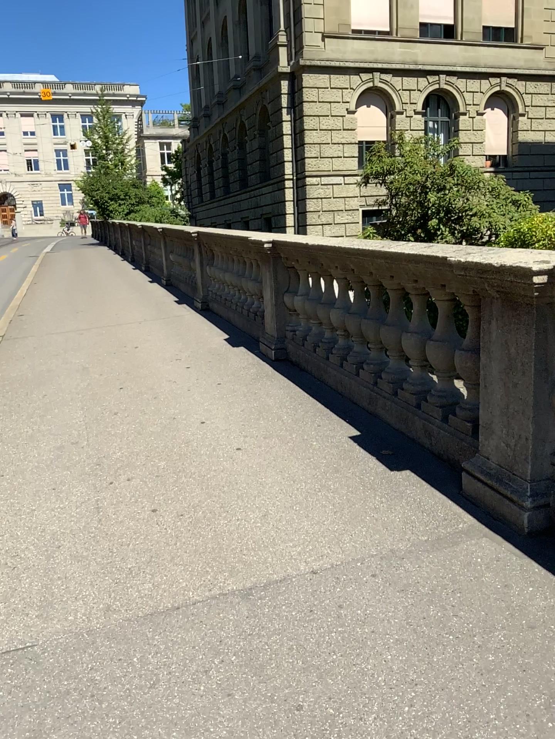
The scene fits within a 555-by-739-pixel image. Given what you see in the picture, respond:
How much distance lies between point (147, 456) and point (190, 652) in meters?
1.67

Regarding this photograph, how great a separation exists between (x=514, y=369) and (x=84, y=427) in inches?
105

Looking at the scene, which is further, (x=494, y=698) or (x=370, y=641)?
(x=370, y=641)

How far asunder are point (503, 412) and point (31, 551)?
6.67ft

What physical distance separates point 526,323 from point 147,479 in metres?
1.98

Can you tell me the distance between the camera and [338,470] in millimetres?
3154

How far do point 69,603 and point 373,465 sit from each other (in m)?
1.62

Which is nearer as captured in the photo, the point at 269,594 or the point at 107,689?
the point at 107,689

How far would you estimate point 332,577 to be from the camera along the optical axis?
7.43ft

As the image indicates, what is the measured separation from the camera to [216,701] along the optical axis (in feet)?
5.69

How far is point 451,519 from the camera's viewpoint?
103 inches

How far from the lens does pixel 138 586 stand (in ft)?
7.50

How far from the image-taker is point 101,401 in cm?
438

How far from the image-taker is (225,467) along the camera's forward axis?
10.7ft

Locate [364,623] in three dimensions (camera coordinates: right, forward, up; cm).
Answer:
(28, 201, -84)

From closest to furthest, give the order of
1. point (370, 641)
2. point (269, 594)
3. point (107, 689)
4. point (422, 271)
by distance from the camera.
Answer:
point (107, 689) < point (370, 641) < point (269, 594) < point (422, 271)

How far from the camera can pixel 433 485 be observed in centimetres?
294

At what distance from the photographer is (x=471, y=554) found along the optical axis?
2.35m

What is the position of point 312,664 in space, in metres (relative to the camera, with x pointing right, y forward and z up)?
(0.10, 1.85, -0.89)

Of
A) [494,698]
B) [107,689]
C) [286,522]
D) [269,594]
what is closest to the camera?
[494,698]

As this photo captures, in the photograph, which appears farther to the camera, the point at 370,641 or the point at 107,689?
the point at 370,641

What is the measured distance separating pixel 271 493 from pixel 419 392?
105cm

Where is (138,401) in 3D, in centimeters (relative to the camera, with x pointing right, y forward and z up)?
(-99, 436, -24)
